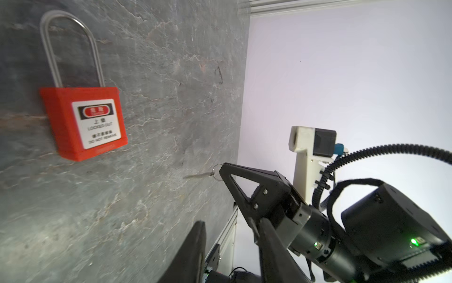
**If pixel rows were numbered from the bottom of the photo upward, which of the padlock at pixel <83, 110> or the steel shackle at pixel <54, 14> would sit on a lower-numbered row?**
The padlock

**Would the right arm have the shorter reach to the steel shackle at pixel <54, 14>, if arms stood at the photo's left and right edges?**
No

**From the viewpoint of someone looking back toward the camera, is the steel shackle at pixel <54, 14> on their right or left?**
Right

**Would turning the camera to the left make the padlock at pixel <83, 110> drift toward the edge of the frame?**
No

